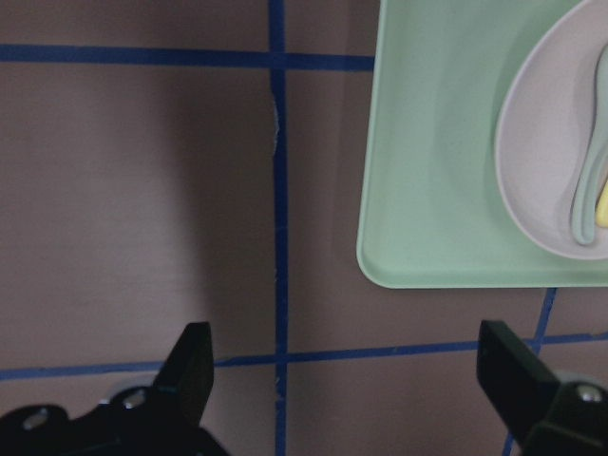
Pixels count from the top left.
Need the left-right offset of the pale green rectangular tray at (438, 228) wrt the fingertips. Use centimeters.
Right: 8.4 centimetres.
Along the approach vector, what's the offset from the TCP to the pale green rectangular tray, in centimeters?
About 19.8 centimetres.
